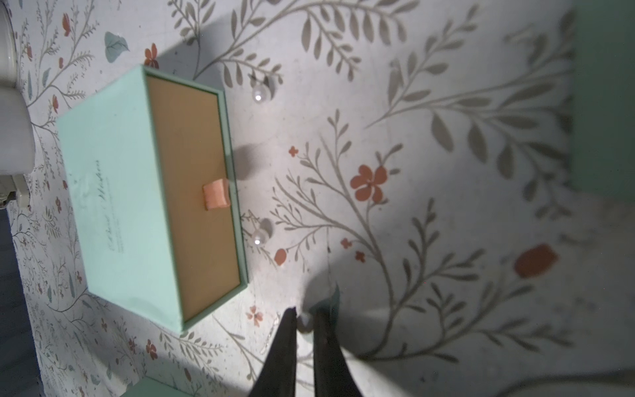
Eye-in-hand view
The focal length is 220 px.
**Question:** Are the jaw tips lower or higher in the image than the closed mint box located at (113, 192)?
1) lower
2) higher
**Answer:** 1

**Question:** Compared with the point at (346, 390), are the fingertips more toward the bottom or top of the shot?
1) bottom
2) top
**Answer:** 2

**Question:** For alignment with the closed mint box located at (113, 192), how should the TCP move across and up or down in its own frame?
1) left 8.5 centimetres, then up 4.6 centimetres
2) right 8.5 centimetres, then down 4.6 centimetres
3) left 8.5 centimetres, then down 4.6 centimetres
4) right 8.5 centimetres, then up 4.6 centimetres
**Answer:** 1

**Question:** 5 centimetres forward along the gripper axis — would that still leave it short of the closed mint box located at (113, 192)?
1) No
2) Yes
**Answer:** 1

